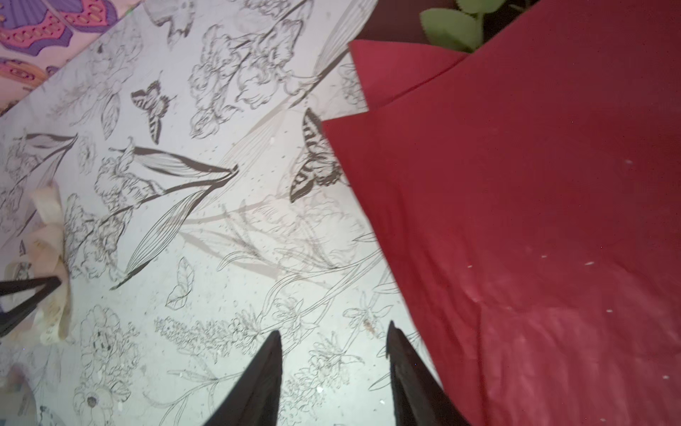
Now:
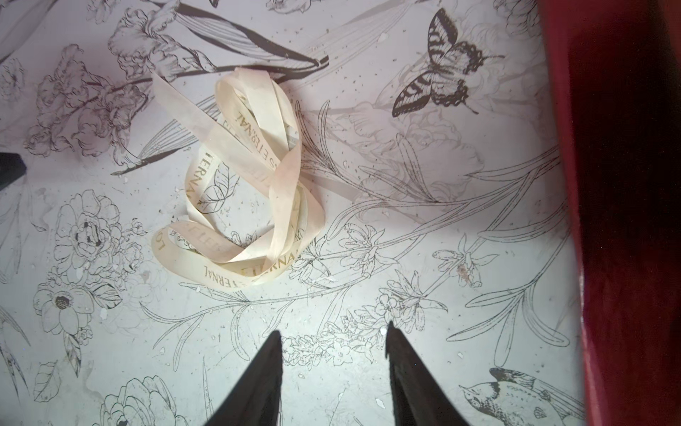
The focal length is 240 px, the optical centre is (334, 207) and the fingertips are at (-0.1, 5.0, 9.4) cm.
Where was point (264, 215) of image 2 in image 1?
[215, 303]
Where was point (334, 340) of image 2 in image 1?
[284, 404]
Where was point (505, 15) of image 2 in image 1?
[354, 102]
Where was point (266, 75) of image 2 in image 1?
[198, 188]
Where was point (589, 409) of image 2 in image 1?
out of view
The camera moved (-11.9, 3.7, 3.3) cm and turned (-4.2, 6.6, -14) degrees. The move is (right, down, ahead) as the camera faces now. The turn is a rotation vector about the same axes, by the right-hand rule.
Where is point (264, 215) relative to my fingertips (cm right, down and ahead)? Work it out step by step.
Same point in image 1: (215, 303)
Lens distortion: small
Corrected for the turn = (215, 303) rotated by (4.2, -6.6, 14) degrees = (163, 253)
Parallax in x = 163 - 264 = -101 px
Pixels from centre = 163 - 334 = -171 px
Depth = (focal length · move right - pixels from centre · move ahead) / parallax = (240 · (-11.9) - (-171) · 3.3) / (-101) = (-2856 - (-564.3)) / (-101) = -2291.7 / (-101) = 22.7 cm
Right of the camera = (x - centre x) · depth / focal length = (264 - 334) · 22.7 / 240 = -6.6 cm
Down from the camera = (y - centre y) · depth / focal length = (215 - 207) · 22.7 / 240 = 0.8 cm
Offset = (right, down, depth) - fingertips = (-6.6, 0.8, 22.7) - (-0.1, 5.0, 9.4) = (-6.5, -4.2, 13.3) cm
Would the fingertips close on that exact spot? no
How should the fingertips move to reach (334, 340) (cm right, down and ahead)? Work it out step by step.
Same point in image 1: (284, 404)
Lens distortion: small
Corrected for the turn = (284, 404) rotated by (4.2, -6.6, 14) degrees = (214, 363)
Parallax in x = 214 - 334 = -120 px
Pixels from centre = 214 - 334 = -120 px
Depth = (focal length · move right - pixels from centre · move ahead) / parallax = (240 · (-11.9) - (-120) · 3.3) / (-120) = (-2856 - (-396)) / (-120) = -2460 / (-120) = 20.5 cm
Right of the camera ≈ 0.0 cm
Down from the camera ≈ 10.7 cm
Offset = (right, down, depth) - fingertips = (0.0, 10.7, 20.5) - (-0.1, 5.0, 9.4) = (0.1, 5.7, 11.1) cm
Would the fingertips close on that exact spot? no
